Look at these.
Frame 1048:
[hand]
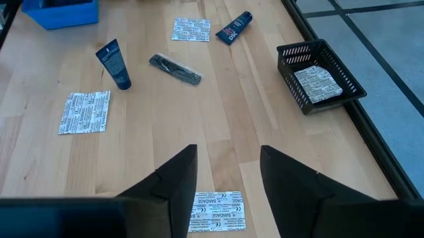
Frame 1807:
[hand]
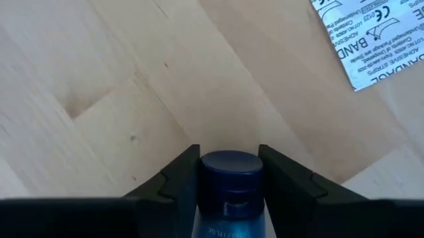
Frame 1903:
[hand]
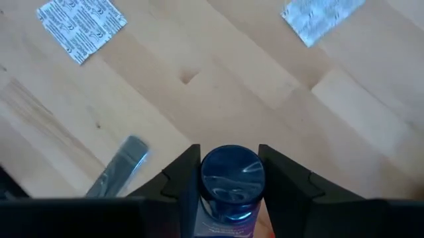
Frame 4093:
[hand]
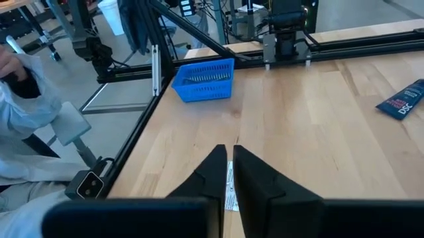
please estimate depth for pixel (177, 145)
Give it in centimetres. approx. 45.5cm
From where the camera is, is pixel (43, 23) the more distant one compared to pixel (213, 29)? yep
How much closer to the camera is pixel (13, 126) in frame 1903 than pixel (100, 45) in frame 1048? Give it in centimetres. 23.1cm
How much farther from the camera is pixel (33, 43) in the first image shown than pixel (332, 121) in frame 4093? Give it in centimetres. 8.6cm
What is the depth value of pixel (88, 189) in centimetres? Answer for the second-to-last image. approx. 26.3cm
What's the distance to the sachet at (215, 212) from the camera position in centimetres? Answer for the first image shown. approx. 32.8cm
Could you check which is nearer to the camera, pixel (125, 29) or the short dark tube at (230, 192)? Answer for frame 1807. the short dark tube at (230, 192)
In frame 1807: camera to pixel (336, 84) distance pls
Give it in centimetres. approx. 11.1cm
